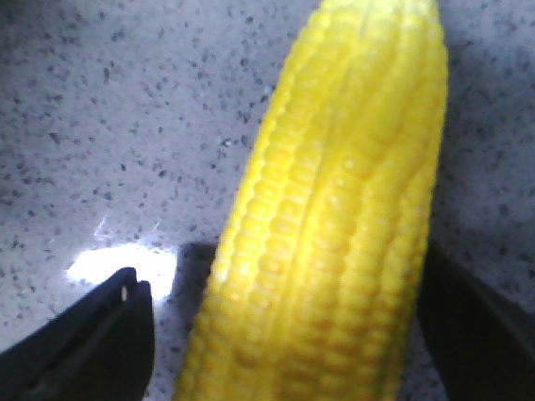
Compute the distance from the fingertips to the corn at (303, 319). Round it. Tell me briefly.

It's 2 centimetres.

